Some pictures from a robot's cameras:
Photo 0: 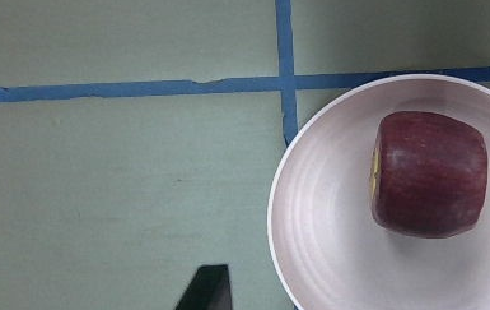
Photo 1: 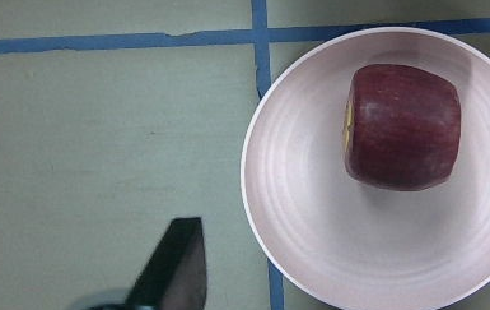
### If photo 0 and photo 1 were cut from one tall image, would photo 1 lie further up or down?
down

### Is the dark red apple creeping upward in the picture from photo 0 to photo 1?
yes

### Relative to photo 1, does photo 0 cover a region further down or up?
up

